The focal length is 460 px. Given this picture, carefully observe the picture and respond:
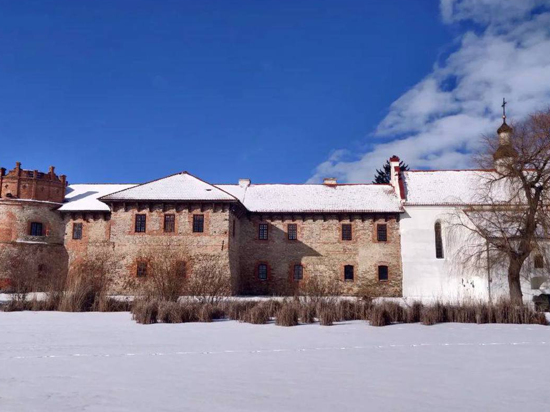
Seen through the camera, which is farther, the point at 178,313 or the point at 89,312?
the point at 89,312

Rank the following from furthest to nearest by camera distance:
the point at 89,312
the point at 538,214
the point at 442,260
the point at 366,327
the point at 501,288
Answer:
the point at 442,260 > the point at 501,288 > the point at 538,214 > the point at 89,312 > the point at 366,327

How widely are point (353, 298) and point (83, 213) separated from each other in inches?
754

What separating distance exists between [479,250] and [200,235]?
616 inches

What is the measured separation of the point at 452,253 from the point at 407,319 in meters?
17.0

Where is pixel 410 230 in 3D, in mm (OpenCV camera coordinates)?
(8813, 1607, 29542)

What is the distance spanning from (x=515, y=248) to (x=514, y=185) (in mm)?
2961

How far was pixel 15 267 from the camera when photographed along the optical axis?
2935 centimetres

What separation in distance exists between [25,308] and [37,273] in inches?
626

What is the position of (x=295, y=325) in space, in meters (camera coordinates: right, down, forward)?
(0.54, 3.12, 11.85)

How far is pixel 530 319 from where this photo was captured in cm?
1295

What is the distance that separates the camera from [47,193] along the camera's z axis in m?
31.2

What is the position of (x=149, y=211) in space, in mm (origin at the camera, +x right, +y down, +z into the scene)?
(-7758, 362, 28292)

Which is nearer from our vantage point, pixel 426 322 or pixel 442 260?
pixel 426 322

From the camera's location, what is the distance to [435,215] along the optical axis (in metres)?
29.4

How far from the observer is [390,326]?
11624mm

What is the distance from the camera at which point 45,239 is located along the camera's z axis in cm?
3041

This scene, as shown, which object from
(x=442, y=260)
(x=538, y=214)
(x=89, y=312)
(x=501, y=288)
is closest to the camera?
(x=89, y=312)

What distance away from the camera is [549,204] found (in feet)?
65.0

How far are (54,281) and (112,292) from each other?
7.94 meters

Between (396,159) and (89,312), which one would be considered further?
(396,159)

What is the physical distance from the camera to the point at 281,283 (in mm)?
30063

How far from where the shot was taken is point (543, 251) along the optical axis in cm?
2004
